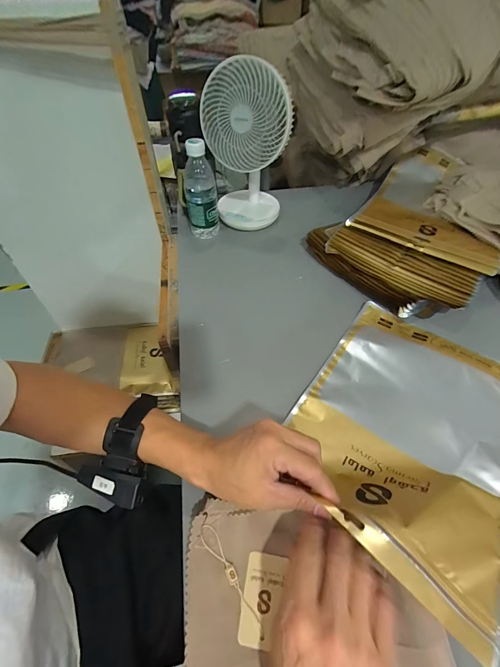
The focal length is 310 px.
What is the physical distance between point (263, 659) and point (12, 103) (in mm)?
807

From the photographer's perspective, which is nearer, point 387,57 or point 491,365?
point 491,365

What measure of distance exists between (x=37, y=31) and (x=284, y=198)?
1.600ft

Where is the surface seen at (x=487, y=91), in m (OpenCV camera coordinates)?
(0.468, -0.477, 0.617)

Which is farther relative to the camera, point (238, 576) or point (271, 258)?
point (271, 258)

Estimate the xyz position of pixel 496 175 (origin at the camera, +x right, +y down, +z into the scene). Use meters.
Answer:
(0.500, -0.321, 0.636)

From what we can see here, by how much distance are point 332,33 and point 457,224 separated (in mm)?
452

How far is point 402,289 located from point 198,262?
1.240 feet

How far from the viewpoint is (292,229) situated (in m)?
0.673

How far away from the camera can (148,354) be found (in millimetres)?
804

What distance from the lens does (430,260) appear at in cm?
52.2

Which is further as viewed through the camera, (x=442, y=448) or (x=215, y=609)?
(x=442, y=448)

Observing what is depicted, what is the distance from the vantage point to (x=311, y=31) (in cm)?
70.2

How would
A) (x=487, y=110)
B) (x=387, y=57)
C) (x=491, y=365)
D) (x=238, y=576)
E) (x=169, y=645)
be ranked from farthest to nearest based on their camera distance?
(x=487, y=110) → (x=387, y=57) → (x=491, y=365) → (x=169, y=645) → (x=238, y=576)

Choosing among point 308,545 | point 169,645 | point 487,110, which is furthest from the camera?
point 487,110

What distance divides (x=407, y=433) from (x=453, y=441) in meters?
0.051

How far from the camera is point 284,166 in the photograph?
1147 mm

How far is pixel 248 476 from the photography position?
28.8 cm

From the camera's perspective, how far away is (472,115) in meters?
0.693

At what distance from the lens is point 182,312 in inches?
22.27

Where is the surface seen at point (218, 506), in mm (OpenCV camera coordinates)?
(-32, 174, 316)

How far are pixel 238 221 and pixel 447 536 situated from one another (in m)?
0.599

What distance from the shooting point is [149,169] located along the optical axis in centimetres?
54.4
